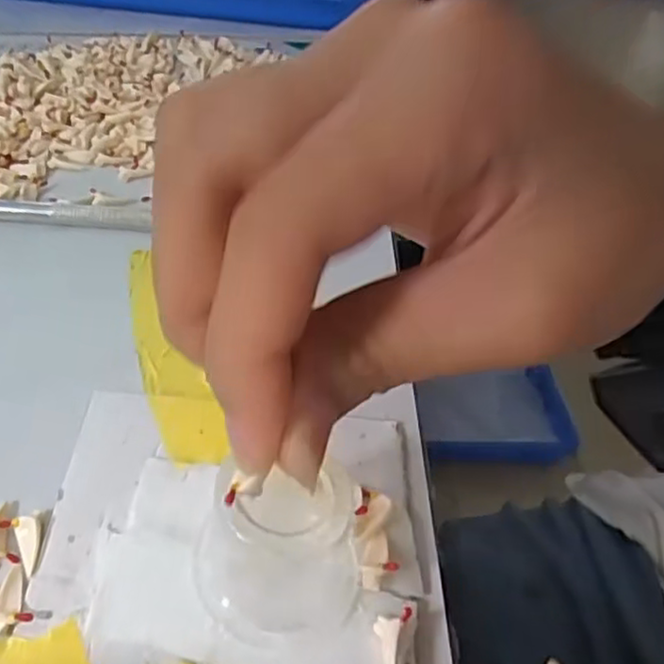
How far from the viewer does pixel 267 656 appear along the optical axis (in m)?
0.146

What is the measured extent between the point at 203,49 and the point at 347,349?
0.893 feet

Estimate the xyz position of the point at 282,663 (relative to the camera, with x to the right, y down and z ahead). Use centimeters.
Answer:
(-1.2, 7.0, 14.6)

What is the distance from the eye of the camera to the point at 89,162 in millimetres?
264

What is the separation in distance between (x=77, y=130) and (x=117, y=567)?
0.657 feet

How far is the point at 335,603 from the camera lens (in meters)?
0.157

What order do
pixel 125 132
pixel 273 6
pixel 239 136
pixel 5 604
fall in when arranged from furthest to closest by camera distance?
pixel 273 6
pixel 125 132
pixel 5 604
pixel 239 136

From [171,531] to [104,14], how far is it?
1.107 ft

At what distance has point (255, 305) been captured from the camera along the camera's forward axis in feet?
0.338

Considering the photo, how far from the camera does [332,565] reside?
0.531ft

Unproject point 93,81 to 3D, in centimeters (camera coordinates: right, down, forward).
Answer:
(-11.8, -12.5, 30.4)

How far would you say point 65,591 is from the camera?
151 mm

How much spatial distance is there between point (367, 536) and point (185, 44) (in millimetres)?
275

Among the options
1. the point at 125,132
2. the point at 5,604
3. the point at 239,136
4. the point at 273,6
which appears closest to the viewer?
the point at 239,136

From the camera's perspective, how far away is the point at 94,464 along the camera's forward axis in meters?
0.173

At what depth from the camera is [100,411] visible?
0.185 meters

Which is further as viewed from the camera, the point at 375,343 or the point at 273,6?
the point at 273,6

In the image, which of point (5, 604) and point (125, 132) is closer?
point (5, 604)

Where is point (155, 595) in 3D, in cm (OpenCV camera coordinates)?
(-4.1, 6.0, 15.0)

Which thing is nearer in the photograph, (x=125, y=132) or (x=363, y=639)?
(x=363, y=639)

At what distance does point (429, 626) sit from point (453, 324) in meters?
0.080

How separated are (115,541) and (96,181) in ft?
0.513

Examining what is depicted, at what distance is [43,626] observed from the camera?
0.145 m
